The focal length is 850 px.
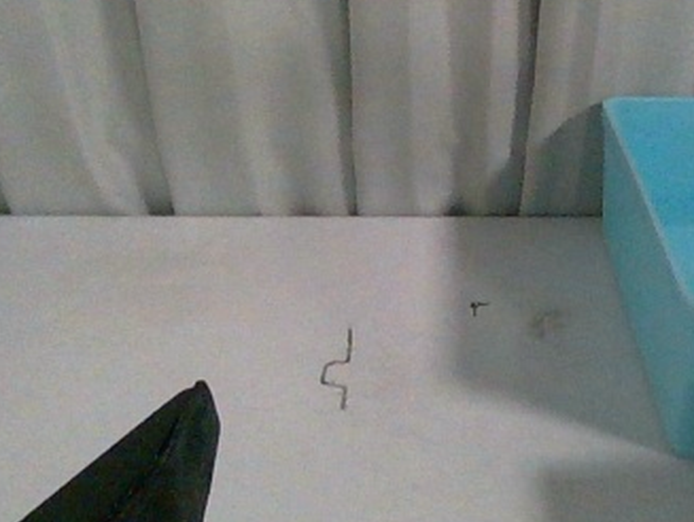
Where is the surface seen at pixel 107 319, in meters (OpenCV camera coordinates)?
(-0.148, 0.036, 0.557)

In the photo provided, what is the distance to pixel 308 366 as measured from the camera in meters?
0.51

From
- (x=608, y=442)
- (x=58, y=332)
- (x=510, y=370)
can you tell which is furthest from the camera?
(x=58, y=332)

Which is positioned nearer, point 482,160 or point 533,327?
point 533,327

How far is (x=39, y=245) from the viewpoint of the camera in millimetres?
633

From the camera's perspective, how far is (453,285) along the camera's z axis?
56.0cm

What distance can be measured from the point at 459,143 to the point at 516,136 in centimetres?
4.1

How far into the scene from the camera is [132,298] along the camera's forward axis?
574 millimetres

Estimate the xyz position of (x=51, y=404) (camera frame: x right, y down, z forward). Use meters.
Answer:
(-0.161, 0.079, 0.499)

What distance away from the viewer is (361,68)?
55.8cm

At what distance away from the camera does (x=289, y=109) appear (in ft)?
1.93

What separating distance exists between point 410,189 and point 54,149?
0.25 m

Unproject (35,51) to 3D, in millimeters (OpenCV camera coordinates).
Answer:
(-200, -136, 572)

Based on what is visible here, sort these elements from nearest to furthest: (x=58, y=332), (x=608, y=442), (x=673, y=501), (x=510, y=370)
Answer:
(x=673, y=501)
(x=608, y=442)
(x=510, y=370)
(x=58, y=332)

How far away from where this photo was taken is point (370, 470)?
1.440 ft

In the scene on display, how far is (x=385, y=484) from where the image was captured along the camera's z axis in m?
0.43

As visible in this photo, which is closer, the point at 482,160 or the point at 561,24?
the point at 561,24

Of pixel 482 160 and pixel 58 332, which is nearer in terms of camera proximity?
pixel 58 332

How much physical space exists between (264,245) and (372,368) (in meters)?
0.16

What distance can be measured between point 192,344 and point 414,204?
197 mm

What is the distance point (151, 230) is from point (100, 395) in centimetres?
17.2

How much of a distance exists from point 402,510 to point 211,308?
0.20 meters

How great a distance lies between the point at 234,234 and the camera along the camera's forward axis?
2.067 feet
